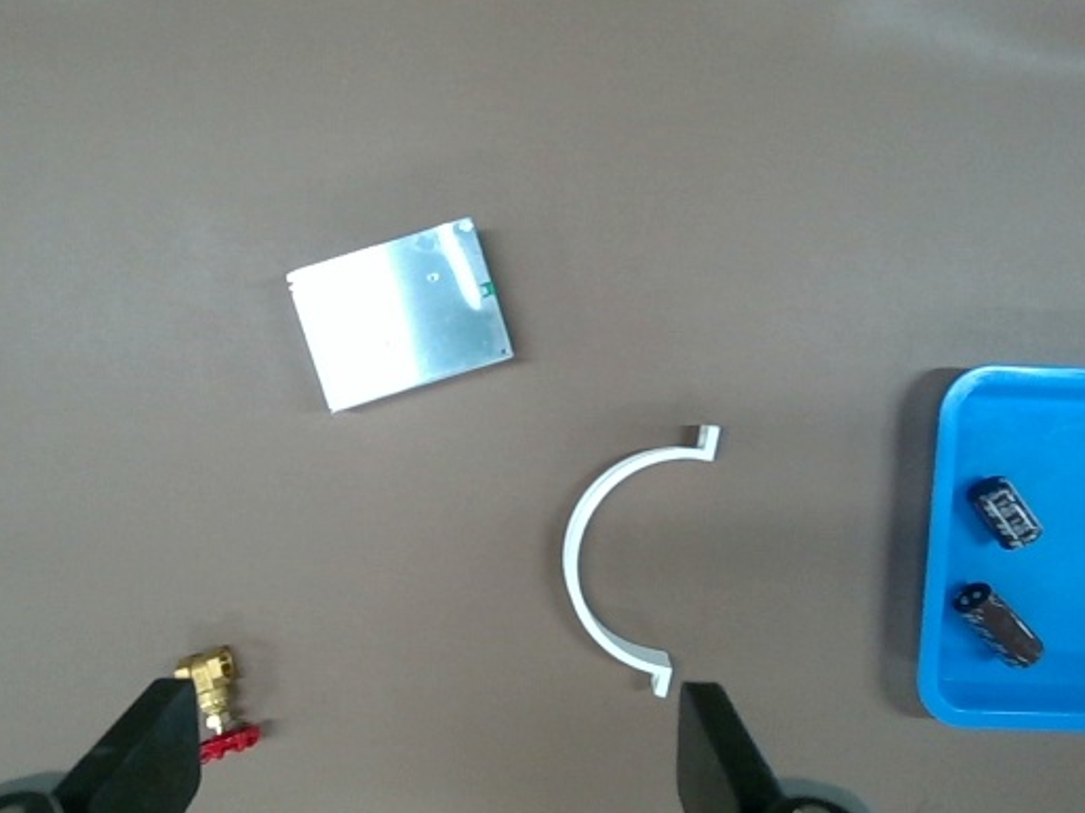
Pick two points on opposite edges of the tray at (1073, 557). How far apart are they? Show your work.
Physical size: about 26.2 cm
Edge pixels: (1035, 367), (1035, 729)
Size in pixels = 729 - 367 = 362 px
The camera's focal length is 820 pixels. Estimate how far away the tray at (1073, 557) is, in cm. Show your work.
Distance from the camera = focal length * physical size / size in pixels = 820 * 26.2 / 362 = 59.3 cm
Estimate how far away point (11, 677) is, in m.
0.60
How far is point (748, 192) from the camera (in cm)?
58.8
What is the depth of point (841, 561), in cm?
60.8
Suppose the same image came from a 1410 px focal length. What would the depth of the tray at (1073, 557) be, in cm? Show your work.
Distance from the camera = focal length * physical size / size in pixels = 1410 * 26.2 / 362 = 102.0 cm
